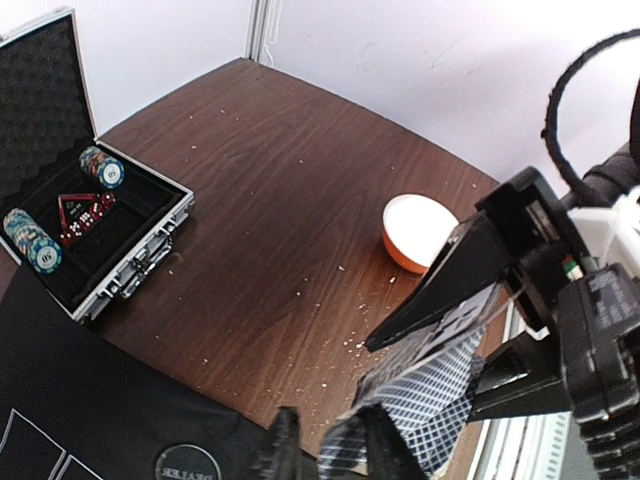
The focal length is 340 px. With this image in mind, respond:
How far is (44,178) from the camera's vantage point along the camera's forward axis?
0.335m

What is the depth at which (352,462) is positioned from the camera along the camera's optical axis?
3.49 inches

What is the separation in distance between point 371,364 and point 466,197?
0.370m

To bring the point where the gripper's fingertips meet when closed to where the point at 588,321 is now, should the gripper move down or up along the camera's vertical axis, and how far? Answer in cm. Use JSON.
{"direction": "up", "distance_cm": 3.7}

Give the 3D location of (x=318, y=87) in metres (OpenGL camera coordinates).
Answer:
(-0.024, 0.353, -0.673)

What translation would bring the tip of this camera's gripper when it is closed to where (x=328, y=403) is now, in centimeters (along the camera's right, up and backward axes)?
(-0.2, -10.4, -22.6)

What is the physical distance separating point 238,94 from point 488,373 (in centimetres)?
62.8

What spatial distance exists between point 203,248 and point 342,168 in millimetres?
259

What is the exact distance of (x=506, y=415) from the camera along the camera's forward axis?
12.0 centimetres

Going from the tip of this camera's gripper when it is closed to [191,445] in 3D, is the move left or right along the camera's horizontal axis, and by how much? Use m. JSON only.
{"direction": "left", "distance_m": 0.127}

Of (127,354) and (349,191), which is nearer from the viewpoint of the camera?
(127,354)

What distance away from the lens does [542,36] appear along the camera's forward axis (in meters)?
0.432

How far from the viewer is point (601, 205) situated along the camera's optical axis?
0.103m

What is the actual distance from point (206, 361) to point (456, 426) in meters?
0.269

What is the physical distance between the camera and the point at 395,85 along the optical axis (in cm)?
65.0

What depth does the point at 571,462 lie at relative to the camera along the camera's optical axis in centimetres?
31.4

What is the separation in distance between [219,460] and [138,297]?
0.194 metres

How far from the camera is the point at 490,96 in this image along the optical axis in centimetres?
56.3

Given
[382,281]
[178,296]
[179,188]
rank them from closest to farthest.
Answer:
[178,296] < [179,188] < [382,281]

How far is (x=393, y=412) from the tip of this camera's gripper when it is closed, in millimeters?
19

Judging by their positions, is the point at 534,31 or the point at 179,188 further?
the point at 534,31

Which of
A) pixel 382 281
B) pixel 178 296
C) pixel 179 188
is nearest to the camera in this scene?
pixel 178 296

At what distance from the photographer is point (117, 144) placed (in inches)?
17.64

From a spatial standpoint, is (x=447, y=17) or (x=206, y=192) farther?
(x=447, y=17)

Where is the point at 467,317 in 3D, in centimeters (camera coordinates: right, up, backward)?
(4.7, -2.3, -10.6)

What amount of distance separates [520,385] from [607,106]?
63.5 centimetres

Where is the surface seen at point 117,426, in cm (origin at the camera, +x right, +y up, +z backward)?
(-19.7, -16.4, -24.0)
